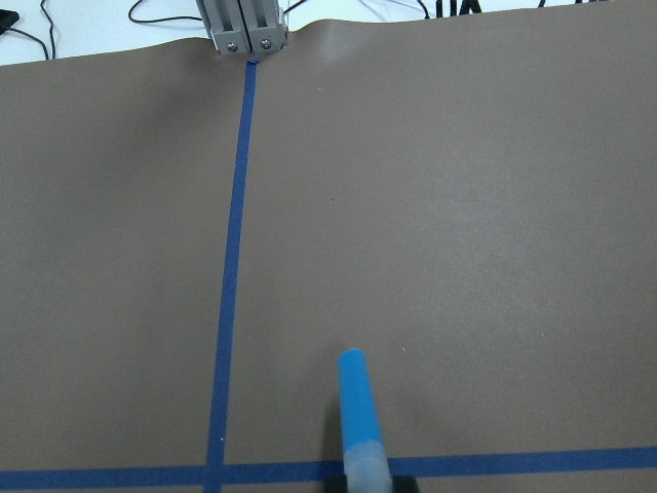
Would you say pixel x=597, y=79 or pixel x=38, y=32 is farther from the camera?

Pixel x=38, y=32, I'd say.

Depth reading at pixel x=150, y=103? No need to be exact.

Pixel x=150, y=103 sits about 44 cm away.

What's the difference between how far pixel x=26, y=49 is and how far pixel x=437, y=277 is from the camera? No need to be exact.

37 cm behind.

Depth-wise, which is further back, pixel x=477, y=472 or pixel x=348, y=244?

Pixel x=348, y=244 is further.

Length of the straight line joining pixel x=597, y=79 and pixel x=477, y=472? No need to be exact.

About 33 cm apart.

